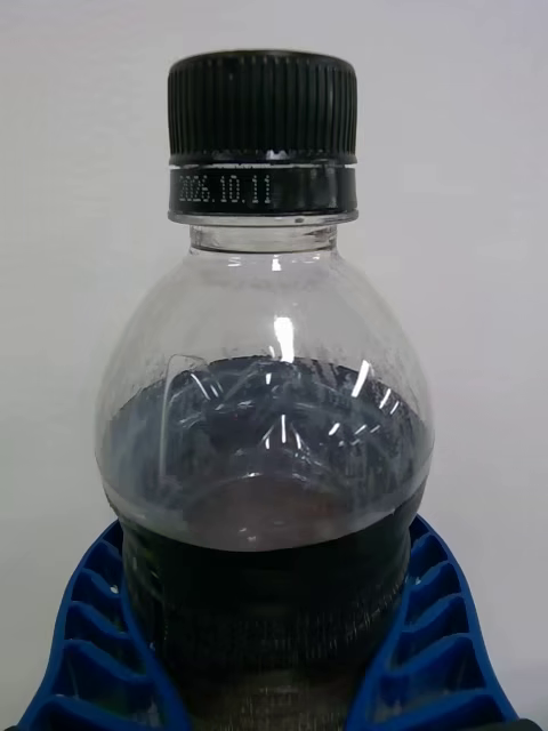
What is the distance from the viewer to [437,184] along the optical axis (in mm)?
189

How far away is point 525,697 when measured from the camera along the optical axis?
0.986 ft

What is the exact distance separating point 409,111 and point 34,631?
0.933ft

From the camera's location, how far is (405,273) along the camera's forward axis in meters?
0.197

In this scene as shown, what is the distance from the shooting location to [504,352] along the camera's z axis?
0.721 ft

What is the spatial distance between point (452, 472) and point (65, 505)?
0.190m

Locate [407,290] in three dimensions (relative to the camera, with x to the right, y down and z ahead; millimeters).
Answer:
(60, -34, 200)

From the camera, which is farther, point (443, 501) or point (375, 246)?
point (443, 501)

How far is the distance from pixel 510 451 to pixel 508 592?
0.097 meters

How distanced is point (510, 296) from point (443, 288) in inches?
1.44

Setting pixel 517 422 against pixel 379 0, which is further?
pixel 517 422

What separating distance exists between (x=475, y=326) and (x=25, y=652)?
10.42 inches

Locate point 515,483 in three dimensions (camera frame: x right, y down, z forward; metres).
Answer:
(0.134, 0.064, 0.245)

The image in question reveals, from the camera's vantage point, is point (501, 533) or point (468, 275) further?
point (501, 533)

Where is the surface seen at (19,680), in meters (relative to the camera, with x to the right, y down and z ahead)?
(-0.122, 0.152, 0.216)

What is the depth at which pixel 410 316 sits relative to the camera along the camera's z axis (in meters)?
0.204

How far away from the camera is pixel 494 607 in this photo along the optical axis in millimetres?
270

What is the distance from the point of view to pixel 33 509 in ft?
0.639

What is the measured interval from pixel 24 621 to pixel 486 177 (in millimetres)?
289

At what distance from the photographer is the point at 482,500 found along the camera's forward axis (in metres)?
0.244

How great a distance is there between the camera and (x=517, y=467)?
24.2 cm
